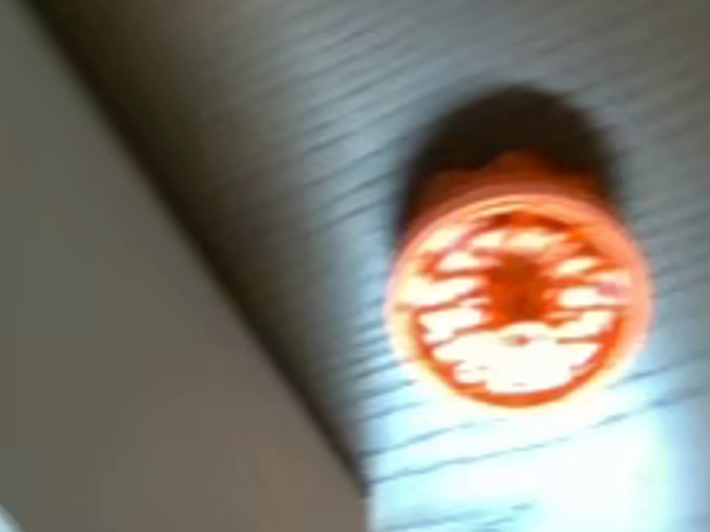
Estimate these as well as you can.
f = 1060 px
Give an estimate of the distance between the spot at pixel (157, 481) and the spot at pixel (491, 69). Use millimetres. 101 mm
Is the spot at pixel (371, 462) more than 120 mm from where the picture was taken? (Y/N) Y
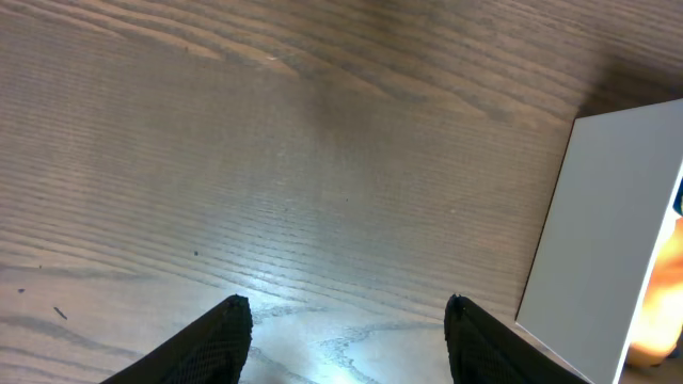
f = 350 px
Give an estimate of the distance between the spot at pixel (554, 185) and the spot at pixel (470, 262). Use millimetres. 100 mm
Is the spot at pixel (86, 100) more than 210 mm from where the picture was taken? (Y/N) Y
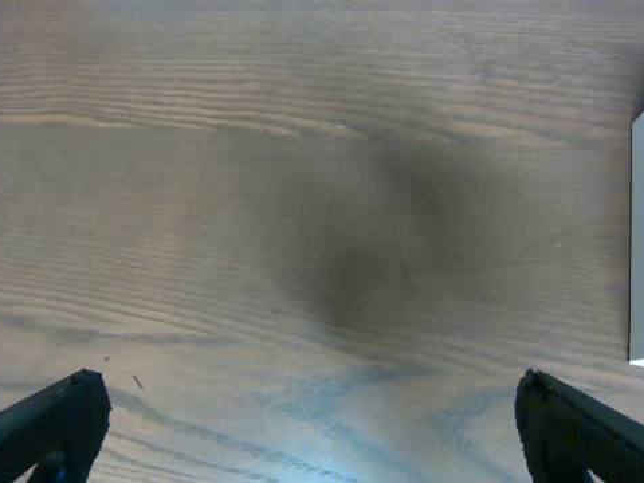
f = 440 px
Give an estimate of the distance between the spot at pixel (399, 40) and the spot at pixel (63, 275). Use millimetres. 359 mm
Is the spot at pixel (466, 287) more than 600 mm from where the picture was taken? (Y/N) N
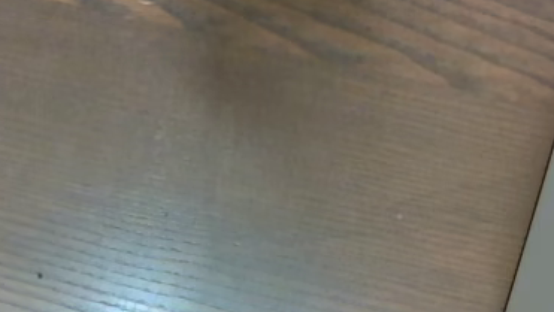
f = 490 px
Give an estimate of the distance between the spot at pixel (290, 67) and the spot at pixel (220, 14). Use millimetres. 50 mm
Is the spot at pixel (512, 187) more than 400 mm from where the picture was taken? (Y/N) N
